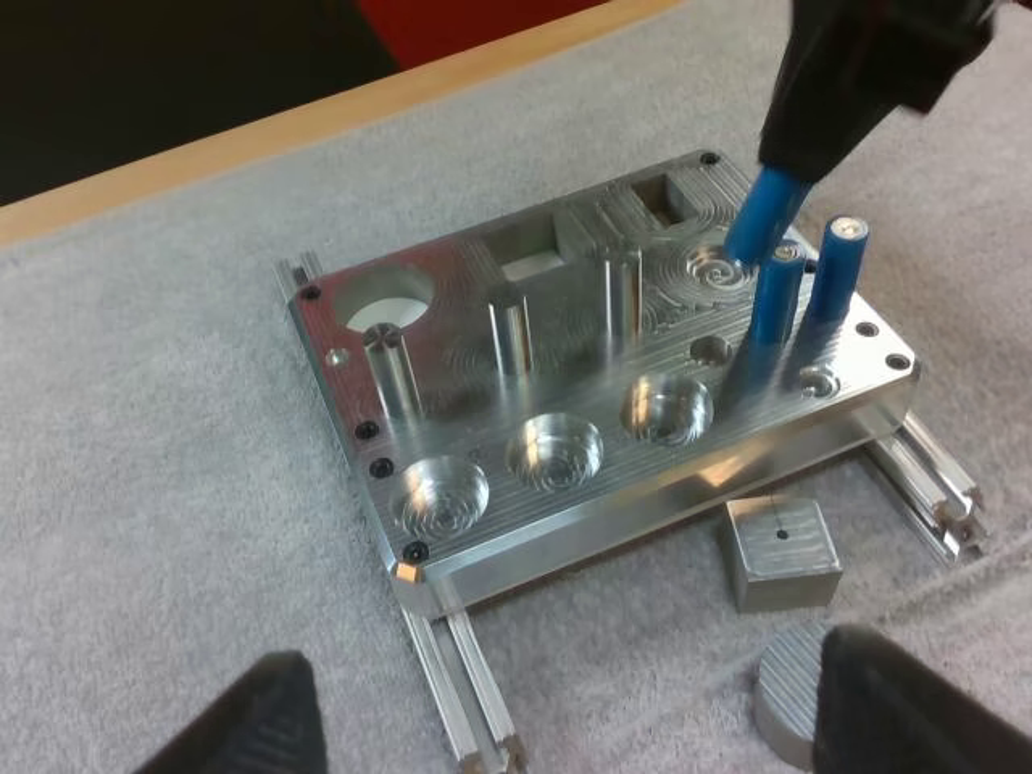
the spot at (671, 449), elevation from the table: 0.056 meters.
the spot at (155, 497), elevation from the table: 0.000 meters.
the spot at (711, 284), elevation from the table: 0.058 meters.
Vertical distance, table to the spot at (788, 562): 0.029 meters.
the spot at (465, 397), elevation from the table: 0.058 meters.
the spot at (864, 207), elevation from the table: 0.000 meters.
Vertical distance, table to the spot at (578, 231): 0.057 meters.
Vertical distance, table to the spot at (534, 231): 0.051 meters.
